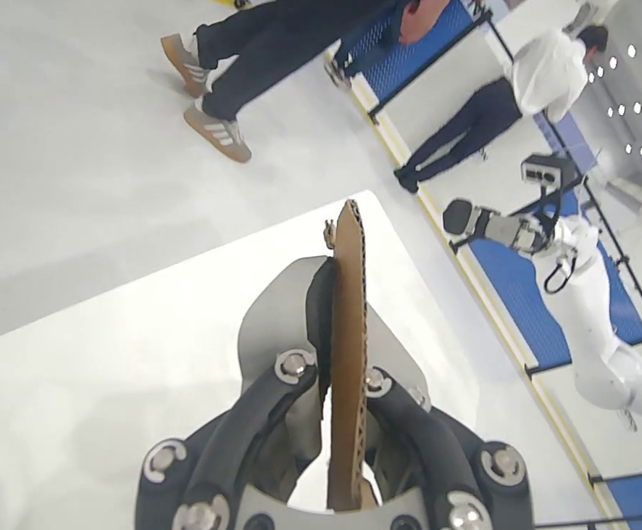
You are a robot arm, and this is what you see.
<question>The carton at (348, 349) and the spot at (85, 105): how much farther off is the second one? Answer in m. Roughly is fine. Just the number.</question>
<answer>1.0</answer>
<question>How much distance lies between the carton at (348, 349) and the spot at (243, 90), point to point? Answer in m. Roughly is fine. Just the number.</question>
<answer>1.5</answer>
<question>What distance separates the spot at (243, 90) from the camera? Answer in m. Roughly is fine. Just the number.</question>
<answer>1.4</answer>
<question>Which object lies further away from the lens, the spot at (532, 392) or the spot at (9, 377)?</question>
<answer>spot at (532, 392)</answer>
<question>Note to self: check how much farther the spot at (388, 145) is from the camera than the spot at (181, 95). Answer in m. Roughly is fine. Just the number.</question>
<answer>1.8</answer>
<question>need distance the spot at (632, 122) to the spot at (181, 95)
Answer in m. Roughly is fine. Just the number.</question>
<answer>5.5</answer>
